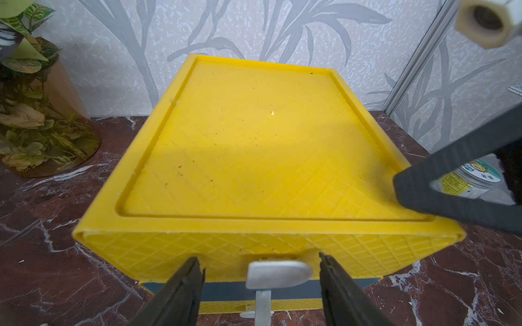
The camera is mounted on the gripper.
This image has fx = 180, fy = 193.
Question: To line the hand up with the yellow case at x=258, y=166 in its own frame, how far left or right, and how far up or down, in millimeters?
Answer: To line the gripper up with the yellow case at x=258, y=166 in its own frame, it should move 1 millimetre to the left and 34 millimetres up.

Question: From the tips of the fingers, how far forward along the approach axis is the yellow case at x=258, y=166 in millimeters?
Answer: Along the gripper's pointing direction, the yellow case at x=258, y=166 lies ahead of the fingertips by 38 millimetres.

